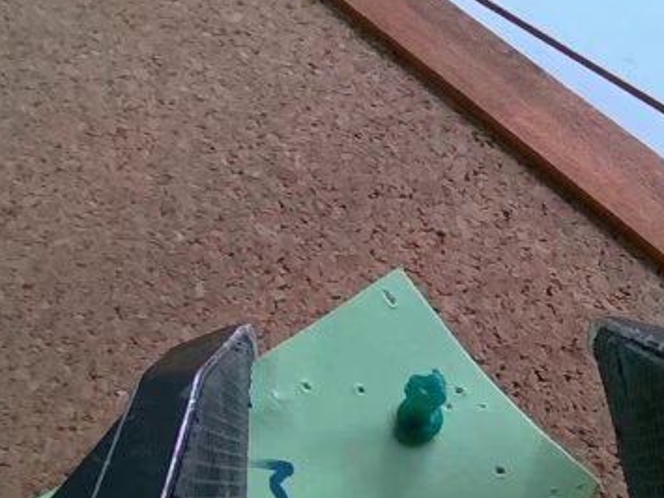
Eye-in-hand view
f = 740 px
Input: Need depth of pixel (75,169) from the camera. [cm] Leave out the unit.
Output: 15
Input: Can you measure pixel (34,296) to pixel (187,30) (cm)? Leave out the unit.
Output: 7
Input: Which is farther from the spot the photo was taken from, pixel (34,296) or pixel (187,30)?
Output: pixel (187,30)
Input: the depth at pixel (608,302) (cm)? Leave out the unit.
Output: 13
Input: i need the depth for pixel (358,203)
[cm] Leave out the unit.
Output: 14
Input: camera to pixel (148,360) distance pls
[cm] Leave out the unit.
Output: 13
Input: In this picture, how far from the camera is pixel (281,351) (cm)? Leave out the unit.
Output: 13
